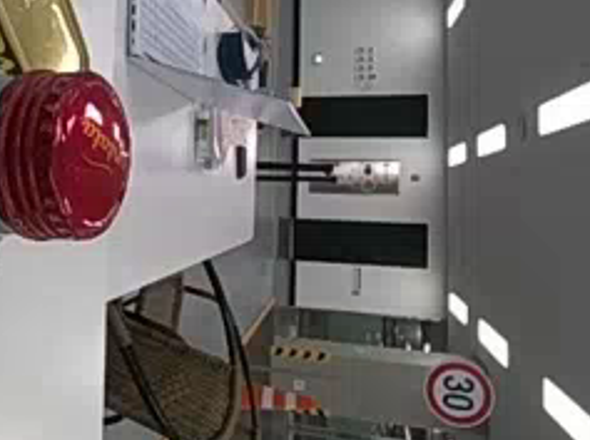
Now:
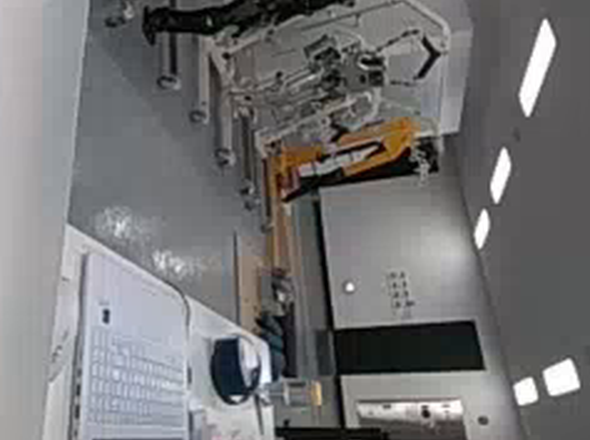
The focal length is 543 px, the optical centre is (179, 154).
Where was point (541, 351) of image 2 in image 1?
[481, 112]
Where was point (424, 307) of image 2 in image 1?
[384, 80]
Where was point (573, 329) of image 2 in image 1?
[517, 92]
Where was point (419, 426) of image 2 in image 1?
[360, 181]
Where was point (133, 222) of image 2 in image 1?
out of view
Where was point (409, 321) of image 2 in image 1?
[368, 93]
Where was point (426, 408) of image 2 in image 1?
[369, 167]
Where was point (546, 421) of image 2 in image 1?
[469, 177]
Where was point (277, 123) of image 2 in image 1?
out of view
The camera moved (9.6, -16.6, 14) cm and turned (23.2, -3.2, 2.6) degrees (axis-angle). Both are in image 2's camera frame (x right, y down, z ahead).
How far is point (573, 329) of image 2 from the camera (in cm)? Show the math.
In image 1: (517, 92)
Lens distortion: too large to triangulate
Depth by eye ≈ 452.4 cm
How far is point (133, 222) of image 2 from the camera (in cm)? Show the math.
In image 1: out of view, so can't triangulate
Depth by eye ≈ 247.5 cm
